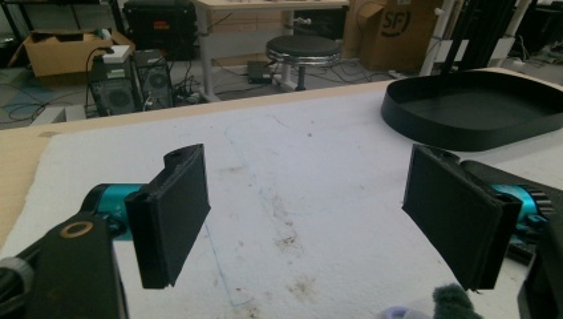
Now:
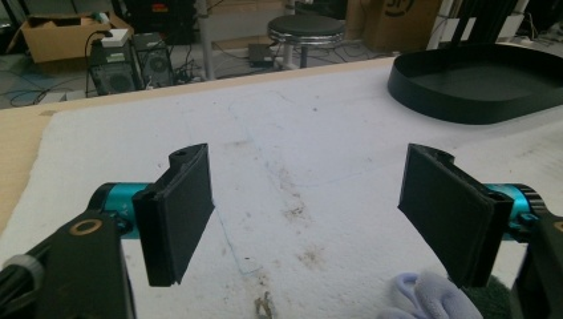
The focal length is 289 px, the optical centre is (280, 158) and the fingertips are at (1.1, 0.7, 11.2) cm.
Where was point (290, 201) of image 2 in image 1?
[282, 230]
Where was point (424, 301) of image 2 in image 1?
out of view
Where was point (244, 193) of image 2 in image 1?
[238, 221]
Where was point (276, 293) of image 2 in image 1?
out of view
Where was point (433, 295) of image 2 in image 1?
out of view
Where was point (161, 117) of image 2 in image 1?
[158, 141]
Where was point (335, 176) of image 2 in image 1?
[327, 204]
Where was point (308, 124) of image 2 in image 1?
[303, 150]
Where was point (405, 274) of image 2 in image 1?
[395, 308]
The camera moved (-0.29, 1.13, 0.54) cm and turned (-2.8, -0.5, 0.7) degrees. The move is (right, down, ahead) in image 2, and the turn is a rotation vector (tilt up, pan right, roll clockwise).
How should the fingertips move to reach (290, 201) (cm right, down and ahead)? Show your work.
Match in image 1: (282, 230)
Lens distortion: small
Corrected for the turn = (282, 230) rotated by (2.8, 0.5, -0.7) degrees = (285, 215)
Disparity in y = 215 - 201 = 14 px
Pixels from centre = 215 - 158 = 57 px
Depth = (focal length * move down - pixels from centre * move ahead) / disparity = (289 * 1.13 - 57 * 0.54) / 14 = (326.57 - 30.78) / 14 = 295.79 / 14 = 21.1 cm
Right of the camera = (x - centre x) * depth / focal length = (290 - 280) * 21.1 / 289 = 0.7 cm
Down from the camera = (y - centre y) * depth / focal length = (201 - 158) * 21.1 / 289 = 3.1 cm
From the fingertips = (right, down, depth) - fingertips = (0.7, 3.1, 21.1) - (1.1, 0.7, 11.2) = (-0.4, 2.4, 9.9) cm
Would closing now pinch that exact spot? no
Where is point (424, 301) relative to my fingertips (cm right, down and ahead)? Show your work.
Match in image 1: out of view, so can't triangulate
Depth by eye: about 12.2 cm
Right of the camera = (x - centre x) * depth / focal length = (424 - 280) * 12.2 / 289 = 6.1 cm
Down from the camera = (y - centre y) * depth / focal length = (301 - 158) * 12.2 / 289 = 6.0 cm
From the fingertips = (right, down, depth) - fingertips = (6.1, 6.0, 12.2) - (1.1, 0.7, 11.2) = (5.0, 5.3, 1.0) cm
Would closing now pinch that exact spot? no
